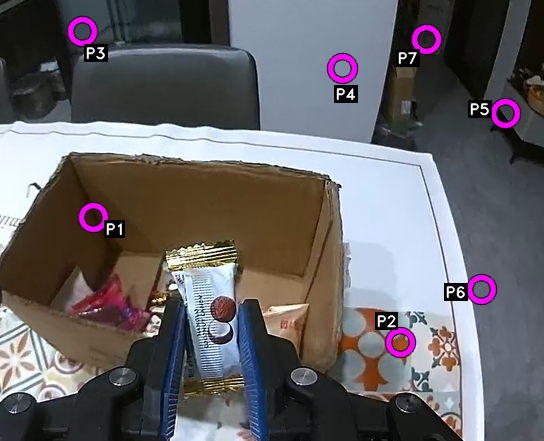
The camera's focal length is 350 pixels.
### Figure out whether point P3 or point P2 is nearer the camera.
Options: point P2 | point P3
point P2

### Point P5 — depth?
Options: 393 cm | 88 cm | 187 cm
187 cm

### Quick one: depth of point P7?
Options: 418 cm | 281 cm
281 cm

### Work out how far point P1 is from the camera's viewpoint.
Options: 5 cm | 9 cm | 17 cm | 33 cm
33 cm

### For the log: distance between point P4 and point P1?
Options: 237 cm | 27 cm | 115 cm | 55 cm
115 cm

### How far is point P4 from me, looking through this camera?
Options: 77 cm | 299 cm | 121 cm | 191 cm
121 cm

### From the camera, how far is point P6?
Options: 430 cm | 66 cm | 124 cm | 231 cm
124 cm

